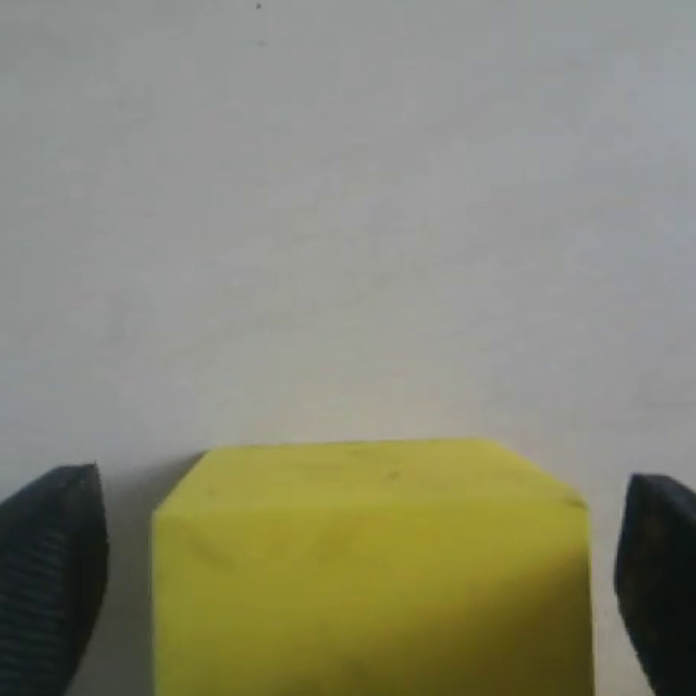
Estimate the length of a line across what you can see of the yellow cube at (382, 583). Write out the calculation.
Physical size ≈ 5.7 cm
Edge pixels: (153, 583), (588, 583)
Apparent size = 588 - 153 = 435 px
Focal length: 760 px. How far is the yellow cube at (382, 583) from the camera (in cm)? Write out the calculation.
Distance = focal length · physical size / apparent size = 760 · 5.7 / 435 = 10.0 cm
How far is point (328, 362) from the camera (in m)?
0.16
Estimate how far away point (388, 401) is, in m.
0.16
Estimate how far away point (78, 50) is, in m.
0.16
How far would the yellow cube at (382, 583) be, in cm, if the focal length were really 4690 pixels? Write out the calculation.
Distance = focal length · physical size / apparent size = 4690 · 5.7 / 435 = 61.5 cm
